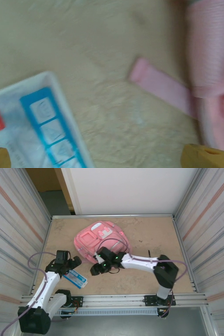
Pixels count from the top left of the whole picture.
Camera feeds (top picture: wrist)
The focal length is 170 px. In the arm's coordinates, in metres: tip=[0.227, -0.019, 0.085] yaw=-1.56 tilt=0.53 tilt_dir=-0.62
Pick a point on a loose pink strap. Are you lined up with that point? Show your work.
Loose pink strap: at (160, 85)
Where the gripper would land: (69, 125)
Offset right in the picture ≈ 0.098 m
Offset up in the picture ≈ 0.037 m
Picture right, in the arm's axes = (cos(yaw), sin(yaw)) = (cos(-1.56), sin(-1.56)) = (0.011, -1.000)
Picture up, in the arm's axes = (-sin(yaw), cos(yaw)) = (1.000, 0.011)
Move = offset right × picture right + offset up × picture up = 0.098 × (0.011, -1.000) + 0.037 × (1.000, 0.011) = (0.038, -0.098) m
Target = tip + move = (0.227, -0.019) + (0.038, -0.098) = (0.265, -0.117) m
Length of the move = √(0.038² + (-0.098)²) = 0.105 m
Lined up (within 0.02 m)? 0.105 ≥ 0.02, so no
